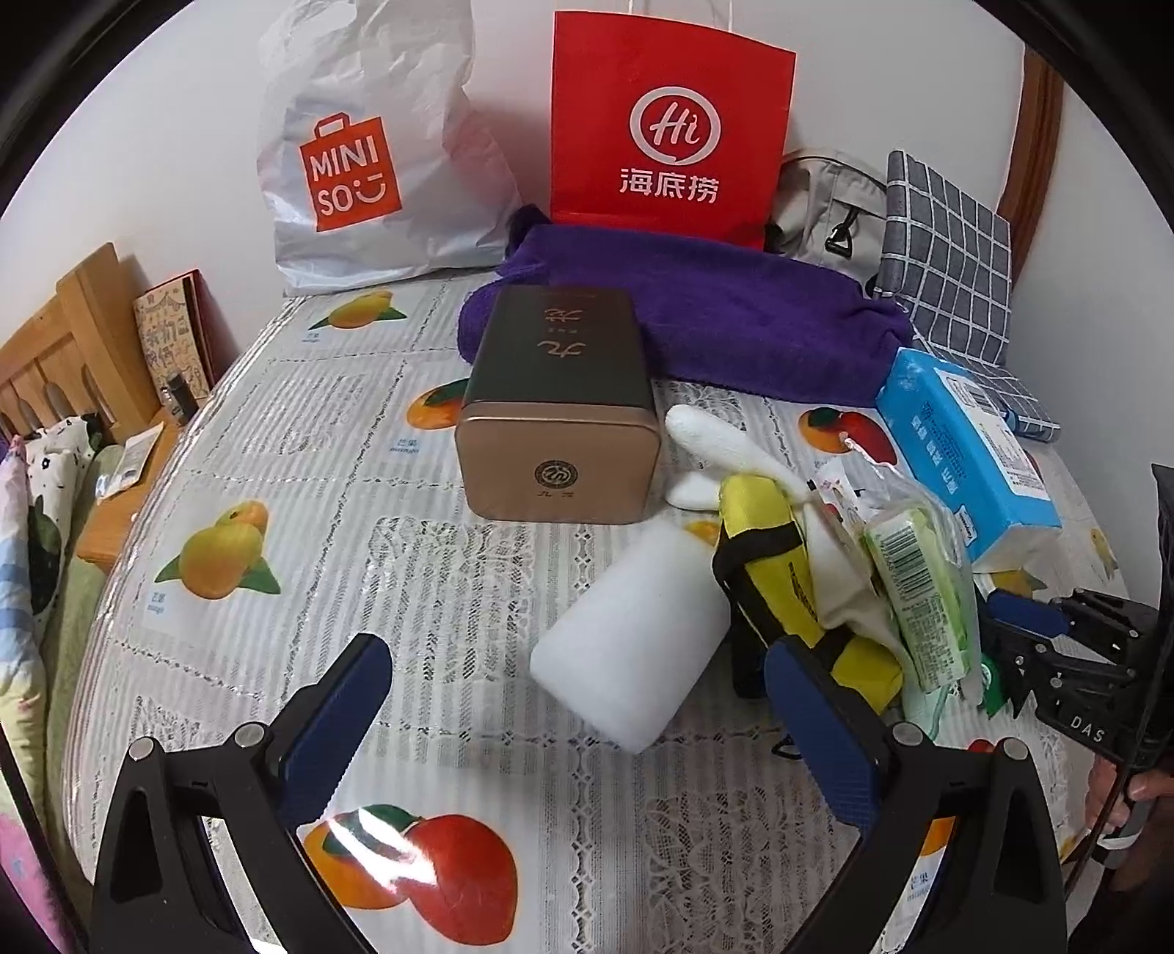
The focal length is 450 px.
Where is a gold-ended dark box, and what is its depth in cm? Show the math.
Pixel: (556, 425)
Endpoints: (465, 402), (655, 407)
Span in the image = sqrt((655 - 465)^2 + (407 - 402)^2) = 190 px
Real span: about 7.5 cm
Depth = focal length * real span / span in the image = 450 * 7.5 / 190 = 17.8 cm
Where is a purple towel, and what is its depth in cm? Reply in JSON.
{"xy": [727, 316], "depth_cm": 34.5}
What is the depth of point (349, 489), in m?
0.216
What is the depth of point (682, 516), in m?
0.219
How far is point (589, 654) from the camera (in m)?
0.139
